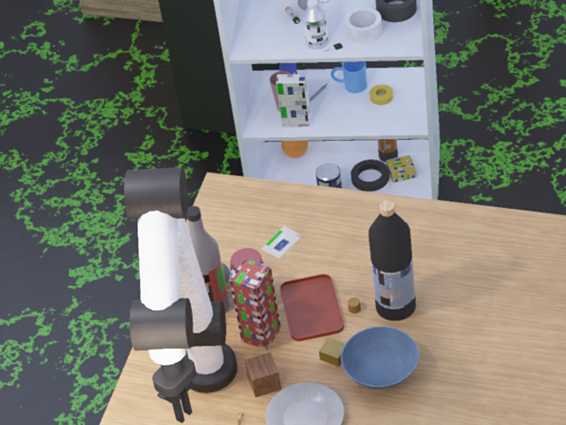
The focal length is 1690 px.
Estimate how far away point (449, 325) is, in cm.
362.2
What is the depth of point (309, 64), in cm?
555.9
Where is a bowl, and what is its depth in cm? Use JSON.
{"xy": [379, 357], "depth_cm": 357.6}
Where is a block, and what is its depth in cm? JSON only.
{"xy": [263, 374], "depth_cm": 350.7}
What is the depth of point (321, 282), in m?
3.743
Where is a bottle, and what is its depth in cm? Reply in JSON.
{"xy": [392, 265], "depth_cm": 352.0}
